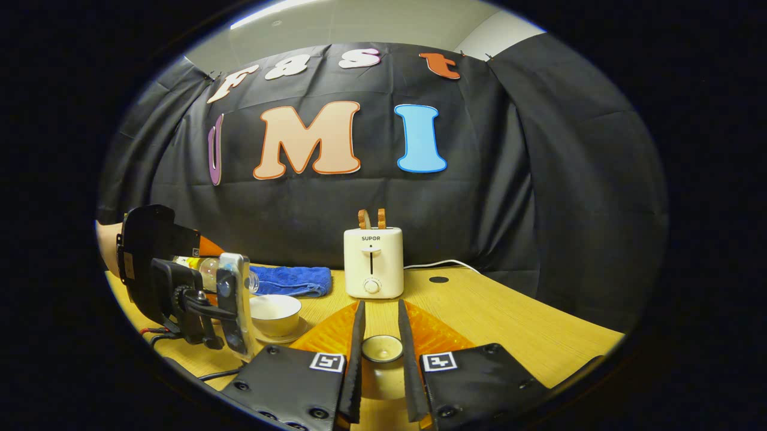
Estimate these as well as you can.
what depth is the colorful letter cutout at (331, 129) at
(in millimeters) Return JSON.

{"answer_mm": 582}

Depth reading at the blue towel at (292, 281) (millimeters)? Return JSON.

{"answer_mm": 414}

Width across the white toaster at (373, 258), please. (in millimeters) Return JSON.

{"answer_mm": 128}

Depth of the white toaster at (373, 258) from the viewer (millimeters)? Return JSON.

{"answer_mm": 387}

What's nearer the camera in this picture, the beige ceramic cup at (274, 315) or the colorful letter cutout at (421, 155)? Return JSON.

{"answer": "beige ceramic cup"}

